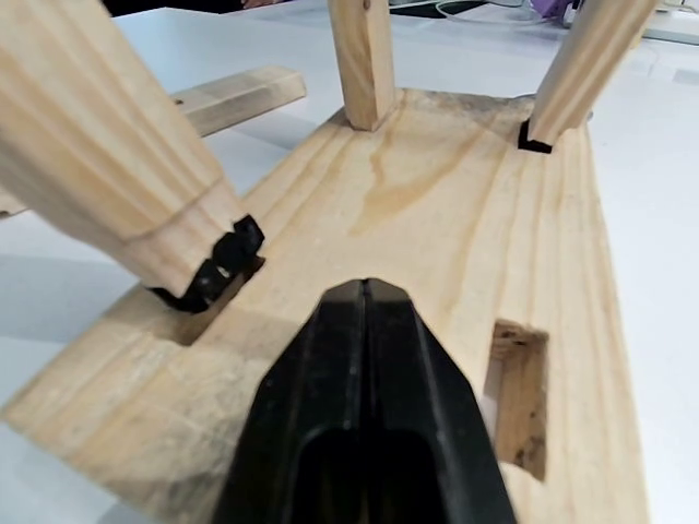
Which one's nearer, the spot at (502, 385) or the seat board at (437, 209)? the spot at (502, 385)
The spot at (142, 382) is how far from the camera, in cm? around 8.6 centimeters
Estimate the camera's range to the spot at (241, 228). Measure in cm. around 10.6 centimeters
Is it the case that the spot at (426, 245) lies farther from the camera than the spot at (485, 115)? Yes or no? no
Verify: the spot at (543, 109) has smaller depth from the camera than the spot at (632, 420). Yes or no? no
